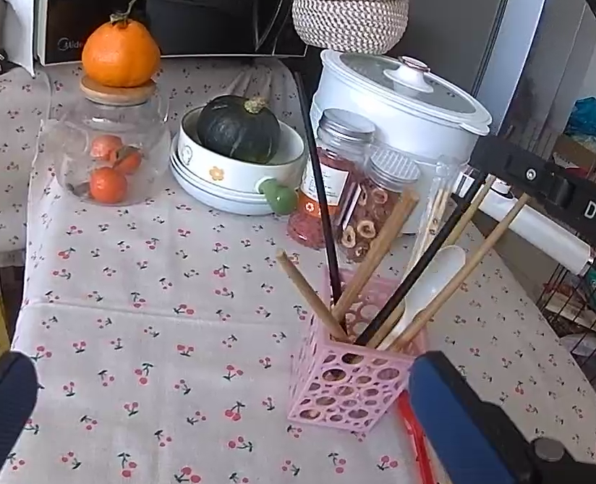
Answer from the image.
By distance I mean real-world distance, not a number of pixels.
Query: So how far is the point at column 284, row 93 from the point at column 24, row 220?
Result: 20.1 inches
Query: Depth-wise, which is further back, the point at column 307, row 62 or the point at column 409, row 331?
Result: the point at column 307, row 62
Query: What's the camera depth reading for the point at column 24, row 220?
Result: 21.4 inches
